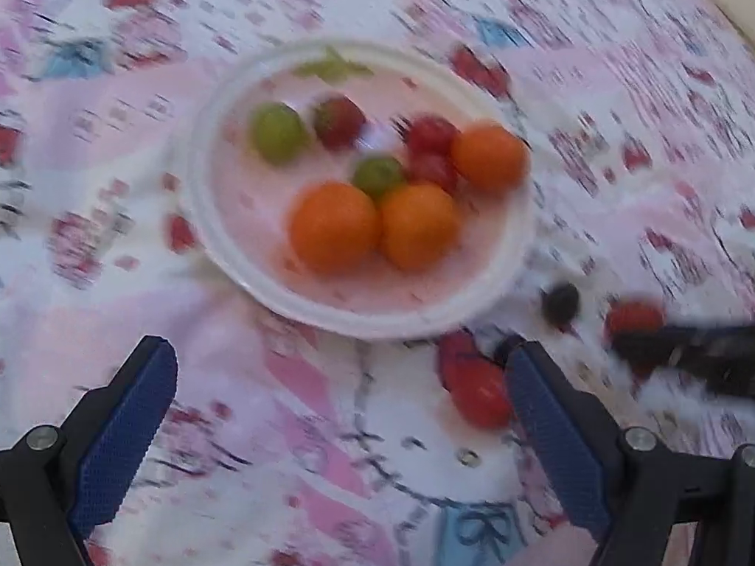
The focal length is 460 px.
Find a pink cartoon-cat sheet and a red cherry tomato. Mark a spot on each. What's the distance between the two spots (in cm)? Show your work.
Pink cartoon-cat sheet: at (318, 538), depth ~ 14.6 cm
Red cherry tomato: at (425, 169), depth ~ 24.3 cm
Gap in the image plane ~ 16.2 cm
Depth gap = 24.3 - 14.6 = 9.7 cm
Straight-line distance = sqrt(gap in the image plane**2 + depth gap**2) = sqrt(16.2**2 + 9.7**2) = 18.9 cm
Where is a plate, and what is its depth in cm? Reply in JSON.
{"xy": [236, 198], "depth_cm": 23.4}
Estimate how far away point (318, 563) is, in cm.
13.6
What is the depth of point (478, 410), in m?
0.18
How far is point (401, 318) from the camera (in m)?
0.20
